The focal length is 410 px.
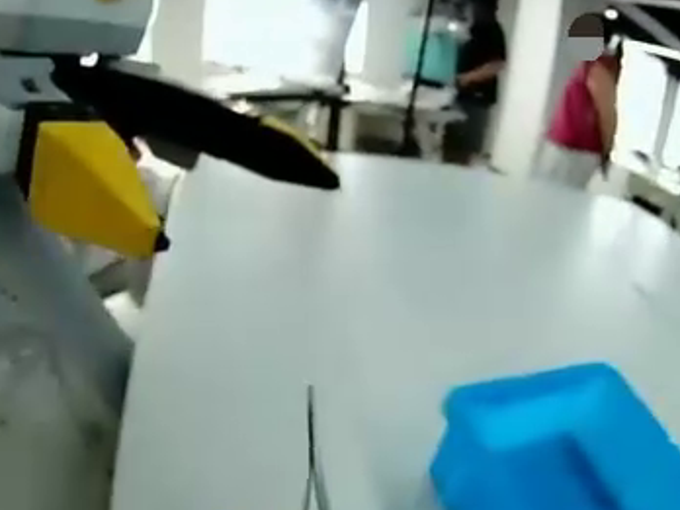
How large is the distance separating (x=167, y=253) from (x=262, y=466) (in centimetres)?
23.7

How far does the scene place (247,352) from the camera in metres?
0.251

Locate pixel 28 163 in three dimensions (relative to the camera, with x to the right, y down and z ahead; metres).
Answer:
(-0.085, -0.030, 0.090)

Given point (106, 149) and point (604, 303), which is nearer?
point (106, 149)

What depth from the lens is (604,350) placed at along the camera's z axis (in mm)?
309

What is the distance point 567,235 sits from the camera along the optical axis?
57.4 cm

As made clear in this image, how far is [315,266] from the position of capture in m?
0.364

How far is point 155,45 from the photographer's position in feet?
11.423

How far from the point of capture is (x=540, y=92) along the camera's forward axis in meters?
3.262

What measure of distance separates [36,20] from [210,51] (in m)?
4.155

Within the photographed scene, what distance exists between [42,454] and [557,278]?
1.586ft

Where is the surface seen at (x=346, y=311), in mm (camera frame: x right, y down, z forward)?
(5, 42, 307)

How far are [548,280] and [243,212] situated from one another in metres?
0.346

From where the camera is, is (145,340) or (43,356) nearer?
(43,356)

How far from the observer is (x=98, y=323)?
0.728ft

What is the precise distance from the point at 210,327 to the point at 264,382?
6.4 centimetres

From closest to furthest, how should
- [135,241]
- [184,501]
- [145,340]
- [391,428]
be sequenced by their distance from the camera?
[135,241], [184,501], [391,428], [145,340]

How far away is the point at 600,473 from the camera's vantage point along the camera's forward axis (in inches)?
7.06

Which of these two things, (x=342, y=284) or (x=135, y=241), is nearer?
(x=135, y=241)

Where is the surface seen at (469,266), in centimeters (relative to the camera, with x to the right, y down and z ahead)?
(13.2, 0.9, 40.8)

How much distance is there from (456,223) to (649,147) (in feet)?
17.679

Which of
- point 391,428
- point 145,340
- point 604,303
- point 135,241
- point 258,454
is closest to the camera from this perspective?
point 135,241

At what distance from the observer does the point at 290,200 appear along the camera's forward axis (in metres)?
0.504
